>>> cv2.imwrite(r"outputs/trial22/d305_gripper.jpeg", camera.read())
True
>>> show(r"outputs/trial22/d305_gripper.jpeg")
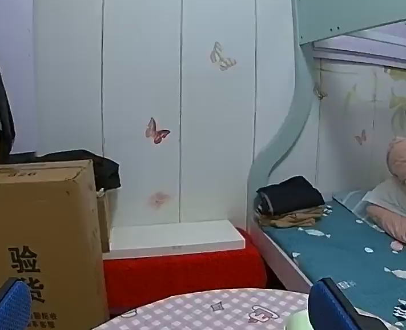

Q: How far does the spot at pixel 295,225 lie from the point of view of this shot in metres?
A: approximately 1.69 m
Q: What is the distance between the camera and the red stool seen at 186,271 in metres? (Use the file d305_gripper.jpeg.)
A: approximately 1.52 m
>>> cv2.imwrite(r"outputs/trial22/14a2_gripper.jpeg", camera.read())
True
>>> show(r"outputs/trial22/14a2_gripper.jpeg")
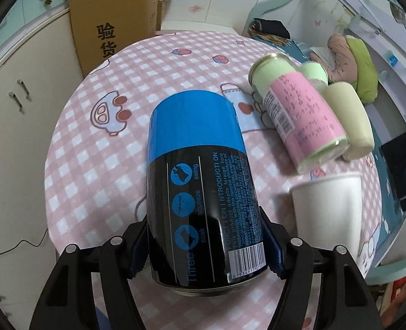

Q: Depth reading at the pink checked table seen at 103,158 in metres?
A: approximately 0.13 m
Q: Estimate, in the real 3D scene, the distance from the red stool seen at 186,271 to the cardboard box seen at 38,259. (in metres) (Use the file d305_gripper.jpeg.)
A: approximately 0.69 m
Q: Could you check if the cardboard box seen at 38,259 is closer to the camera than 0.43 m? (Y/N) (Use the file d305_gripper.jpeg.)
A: N
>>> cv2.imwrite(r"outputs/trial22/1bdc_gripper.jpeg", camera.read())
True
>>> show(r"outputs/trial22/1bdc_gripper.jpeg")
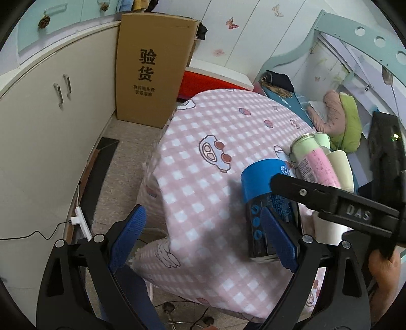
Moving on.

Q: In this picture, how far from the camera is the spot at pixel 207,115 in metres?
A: approximately 0.29 m
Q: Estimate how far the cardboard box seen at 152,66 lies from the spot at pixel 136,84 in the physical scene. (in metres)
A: approximately 0.18 m
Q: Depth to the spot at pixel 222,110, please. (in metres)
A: approximately 0.31 m
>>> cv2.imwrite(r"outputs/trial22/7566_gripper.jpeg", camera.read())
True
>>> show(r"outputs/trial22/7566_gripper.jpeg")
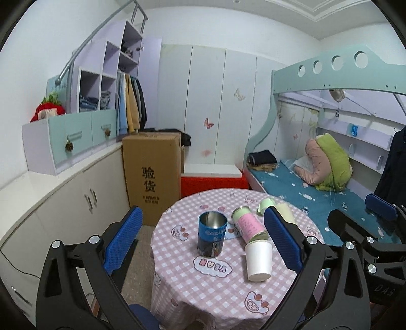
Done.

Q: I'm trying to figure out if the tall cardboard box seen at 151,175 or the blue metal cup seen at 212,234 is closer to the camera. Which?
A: the blue metal cup
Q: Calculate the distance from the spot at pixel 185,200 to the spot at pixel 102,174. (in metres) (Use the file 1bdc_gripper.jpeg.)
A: approximately 0.89 m
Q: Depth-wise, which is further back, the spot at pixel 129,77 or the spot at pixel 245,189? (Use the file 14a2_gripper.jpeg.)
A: the spot at pixel 129,77
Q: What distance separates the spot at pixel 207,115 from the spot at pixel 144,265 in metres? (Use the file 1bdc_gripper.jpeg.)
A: approximately 0.33 m
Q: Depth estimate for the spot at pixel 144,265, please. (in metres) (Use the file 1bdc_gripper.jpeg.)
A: approximately 0.26 m
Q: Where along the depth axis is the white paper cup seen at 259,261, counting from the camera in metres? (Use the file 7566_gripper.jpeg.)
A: approximately 0.28 m
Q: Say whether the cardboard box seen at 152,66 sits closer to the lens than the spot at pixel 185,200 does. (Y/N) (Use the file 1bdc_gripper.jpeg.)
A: N
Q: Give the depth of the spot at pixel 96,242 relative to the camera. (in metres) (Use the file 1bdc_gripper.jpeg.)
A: approximately 0.06 m
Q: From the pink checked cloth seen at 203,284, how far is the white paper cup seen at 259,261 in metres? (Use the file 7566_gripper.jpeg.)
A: approximately 0.14 m
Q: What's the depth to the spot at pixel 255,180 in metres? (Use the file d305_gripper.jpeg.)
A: approximately 1.91 m
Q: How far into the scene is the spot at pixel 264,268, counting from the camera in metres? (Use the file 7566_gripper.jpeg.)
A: approximately 0.26 m
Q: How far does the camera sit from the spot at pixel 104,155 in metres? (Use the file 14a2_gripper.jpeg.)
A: approximately 0.14 m
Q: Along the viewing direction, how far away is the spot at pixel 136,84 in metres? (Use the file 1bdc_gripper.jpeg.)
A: approximately 0.87 m
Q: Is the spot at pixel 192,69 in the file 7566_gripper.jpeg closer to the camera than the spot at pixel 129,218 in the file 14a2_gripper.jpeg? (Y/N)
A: N
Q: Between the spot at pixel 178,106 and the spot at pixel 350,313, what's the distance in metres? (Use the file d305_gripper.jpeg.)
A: approximately 1.73 m
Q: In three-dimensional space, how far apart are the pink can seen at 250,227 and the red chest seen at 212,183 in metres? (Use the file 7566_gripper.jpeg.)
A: approximately 1.24 m
